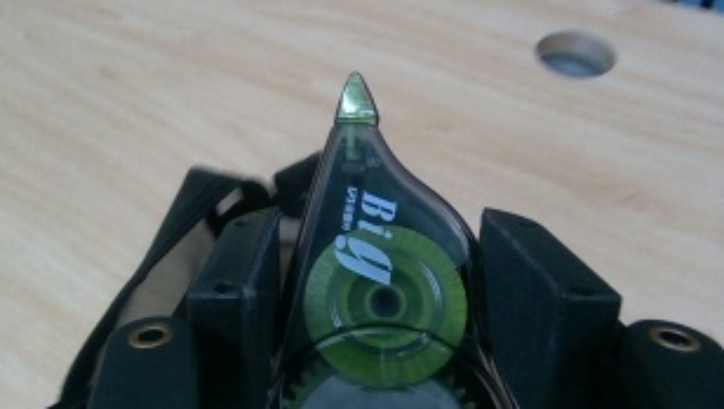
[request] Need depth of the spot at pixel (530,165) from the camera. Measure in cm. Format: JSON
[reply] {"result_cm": 29.1}
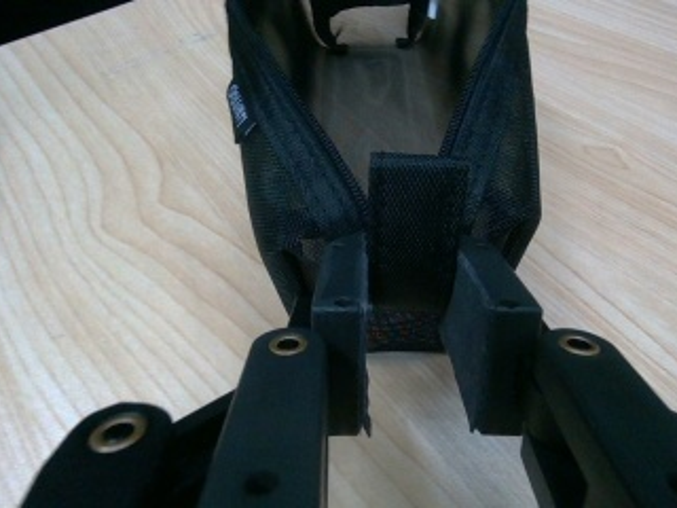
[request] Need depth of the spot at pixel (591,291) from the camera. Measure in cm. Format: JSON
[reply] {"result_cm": 15.9}
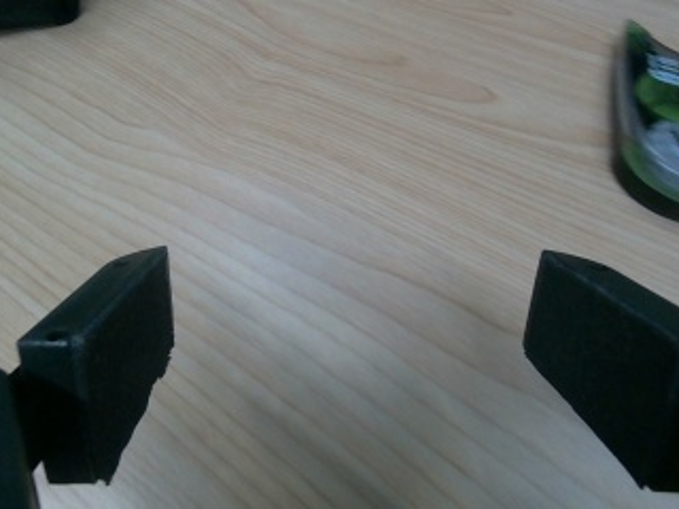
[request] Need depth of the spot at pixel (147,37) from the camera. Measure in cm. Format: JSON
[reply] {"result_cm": 21.3}
